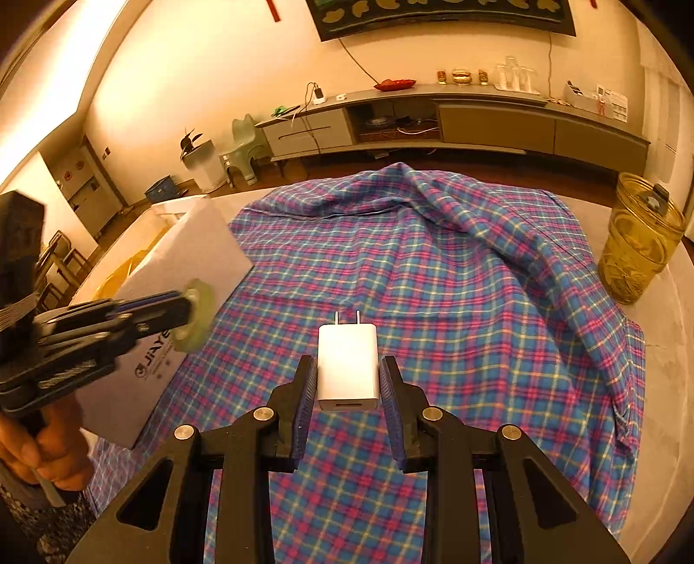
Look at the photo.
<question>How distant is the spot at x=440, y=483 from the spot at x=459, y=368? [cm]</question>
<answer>approx. 15.1 cm</answer>
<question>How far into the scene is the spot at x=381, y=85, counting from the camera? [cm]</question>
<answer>approx. 113.0 cm</answer>
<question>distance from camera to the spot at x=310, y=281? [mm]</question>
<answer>approx. 299 mm</answer>
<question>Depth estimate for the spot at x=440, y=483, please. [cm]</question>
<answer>approx. 4.8 cm</answer>
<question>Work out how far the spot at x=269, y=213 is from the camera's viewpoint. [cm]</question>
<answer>approx. 41.0 cm</answer>
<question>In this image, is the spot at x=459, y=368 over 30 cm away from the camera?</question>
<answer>nope</answer>
